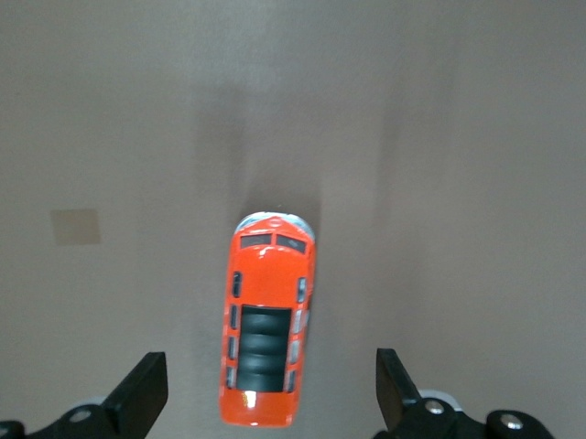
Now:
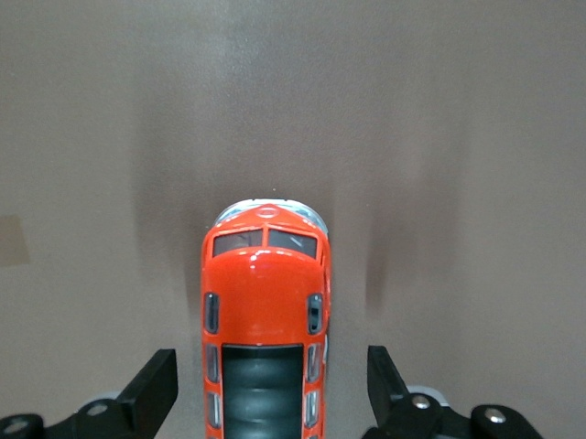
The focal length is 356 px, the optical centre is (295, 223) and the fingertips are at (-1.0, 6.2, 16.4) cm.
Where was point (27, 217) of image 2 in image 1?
[103, 211]
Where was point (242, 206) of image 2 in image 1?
[258, 216]
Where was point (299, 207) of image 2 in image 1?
[297, 219]
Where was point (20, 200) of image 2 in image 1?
[99, 199]
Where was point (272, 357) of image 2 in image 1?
[272, 315]
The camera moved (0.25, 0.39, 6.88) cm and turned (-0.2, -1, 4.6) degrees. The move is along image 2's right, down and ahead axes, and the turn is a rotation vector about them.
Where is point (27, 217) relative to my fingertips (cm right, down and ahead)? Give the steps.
Same point in image 1: (103, 211)
Lens distortion: small
Corrected for the turn = (103, 211) rotated by (0.2, 1, -4.6) degrees = (111, 225)
Parallax in x = 111 - 27 = 84 px
Pixels from centre = 111 - 295 = -184 px
Depth = (focal length * move right - pixels from centre * move ahead) / parallax = (356 * 0.25 - (-184) * 6.88) / 84 = (89 - (-1265.92)) / 84 = 1354.92 / 84 = 16.1 cm
Right of the camera ~ -12.3 cm
Down from the camera ~ -0.3 cm
Offset = (right, down, depth) - fingertips = (-12.3, -0.3, 16.1) - (-1.0, 6.2, 16.4) = (-11.3, -6.5, -0.3) cm
If I closed now, would that point be between the fingertips? no
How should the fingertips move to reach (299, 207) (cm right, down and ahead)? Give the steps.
Same point in image 1: (297, 219)
Lens distortion: small, but the point shifts too little to triangulate reliably
Depth ~ 15.2 cm
Right of the camera = (x - centre x) * depth / focal length = (299 - 295) * 15.2 / 356 = 0.2 cm
Down from the camera = (y - centre y) * depth / focal length = (207 - 223) * 15.2 / 356 = -0.7 cm
Offset = (right, down, depth) - fingertips = (0.2, -0.7, 15.2) - (-1.0, 6.2, 16.4) = (1.2, -6.9, -1.2) cm
If I closed now, would that point be between the fingertips? no
